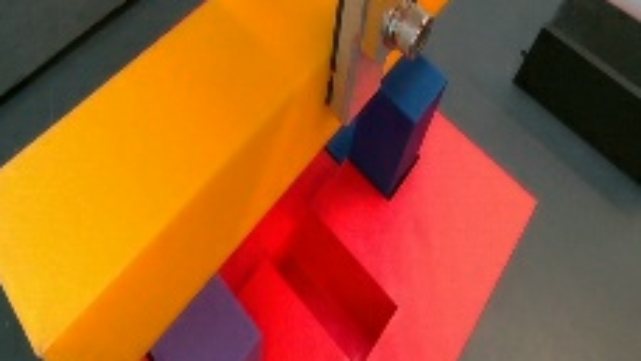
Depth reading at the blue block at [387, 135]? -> 0.225 m
